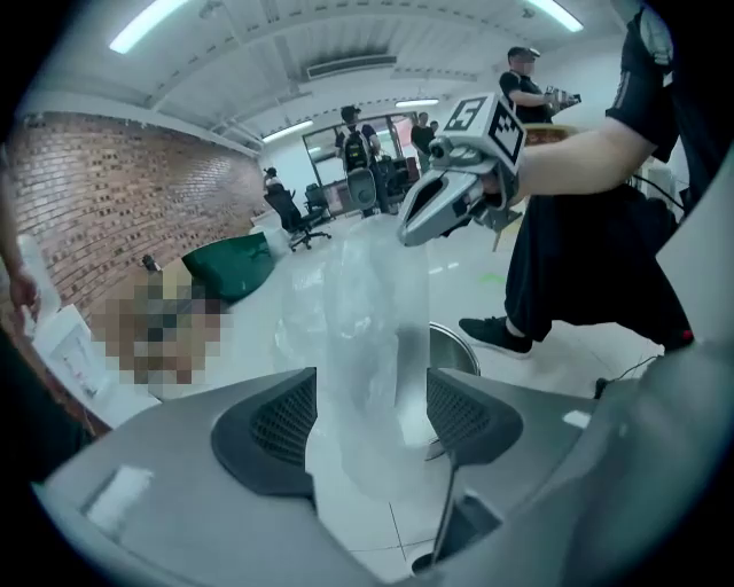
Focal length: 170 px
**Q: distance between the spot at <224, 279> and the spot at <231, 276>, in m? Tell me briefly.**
That's roughly 0.07 m.

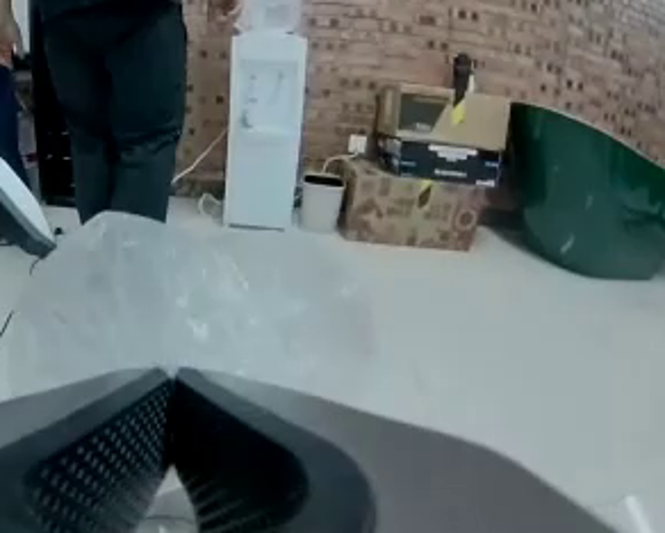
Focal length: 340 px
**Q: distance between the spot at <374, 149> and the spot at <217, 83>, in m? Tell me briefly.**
That's roughly 0.91 m.

